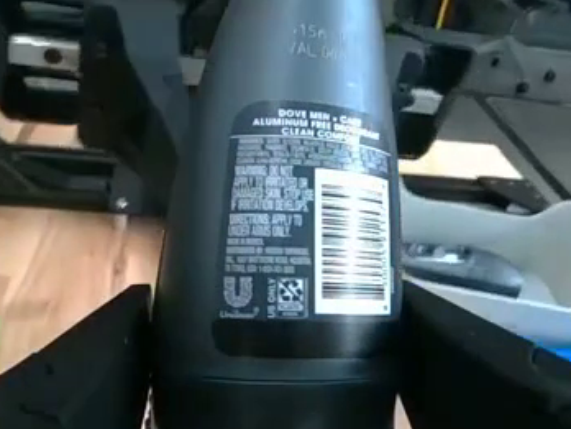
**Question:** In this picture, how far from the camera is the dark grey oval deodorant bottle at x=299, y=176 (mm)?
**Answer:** 86 millimeters.

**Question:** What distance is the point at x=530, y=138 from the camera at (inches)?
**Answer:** 111.1 inches.

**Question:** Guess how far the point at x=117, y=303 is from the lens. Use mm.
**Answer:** 91 millimeters.

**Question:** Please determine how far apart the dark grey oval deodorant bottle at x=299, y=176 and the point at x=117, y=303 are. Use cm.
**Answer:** 3.8 centimeters.

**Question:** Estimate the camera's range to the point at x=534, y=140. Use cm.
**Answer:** 281.3 centimeters.

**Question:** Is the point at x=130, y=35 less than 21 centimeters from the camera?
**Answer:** Yes.

